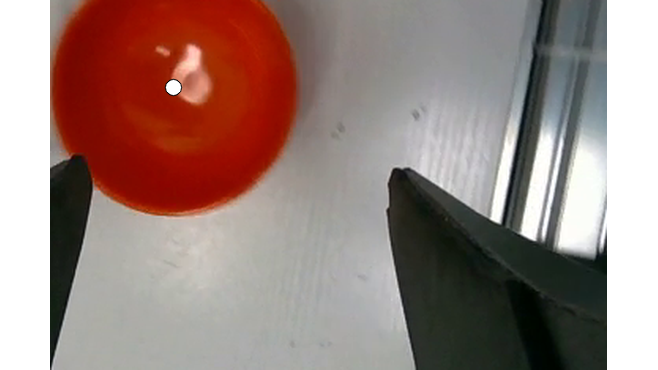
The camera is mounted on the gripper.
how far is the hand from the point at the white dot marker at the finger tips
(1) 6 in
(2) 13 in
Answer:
1
